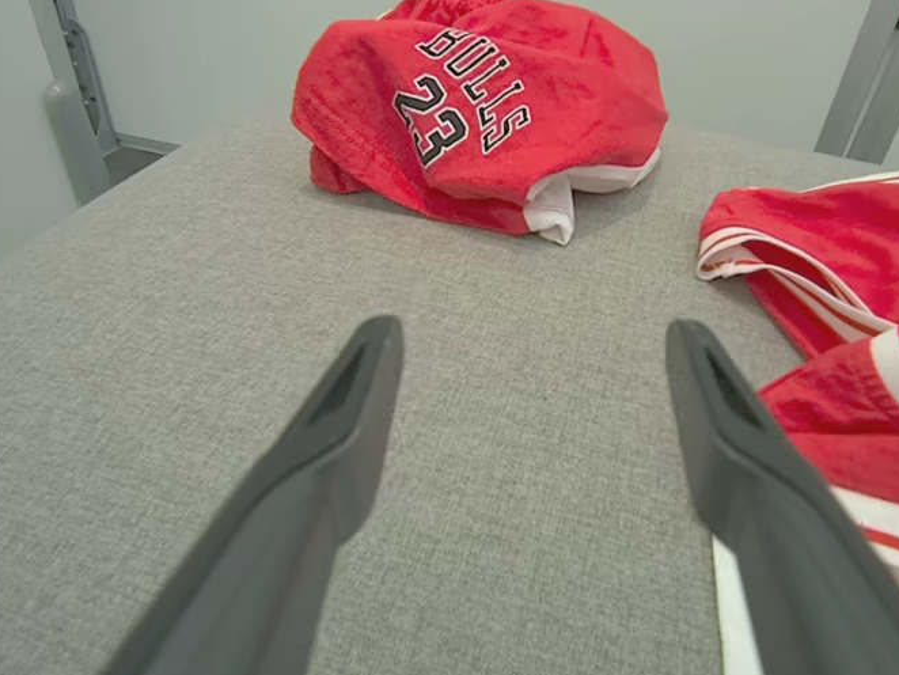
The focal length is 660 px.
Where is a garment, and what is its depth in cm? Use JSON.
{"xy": [480, 99], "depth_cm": 29.7}
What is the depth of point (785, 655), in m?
0.065
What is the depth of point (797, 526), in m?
0.070
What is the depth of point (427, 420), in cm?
22.7
